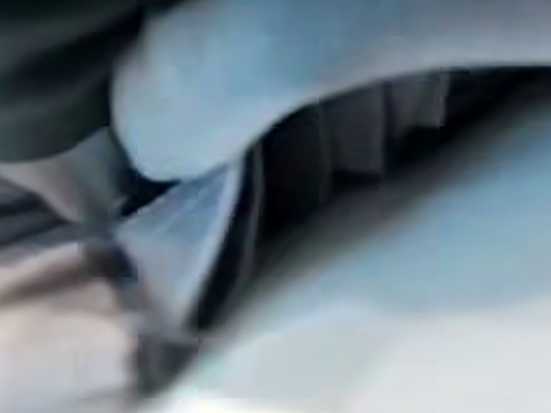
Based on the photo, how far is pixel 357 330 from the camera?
142mm

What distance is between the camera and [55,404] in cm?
10.0

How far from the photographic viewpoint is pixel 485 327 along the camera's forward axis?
0.448 feet

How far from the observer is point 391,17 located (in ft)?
0.246

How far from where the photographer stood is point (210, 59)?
0.250 feet

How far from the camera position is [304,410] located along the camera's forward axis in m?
0.132

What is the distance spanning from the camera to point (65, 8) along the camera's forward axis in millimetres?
74
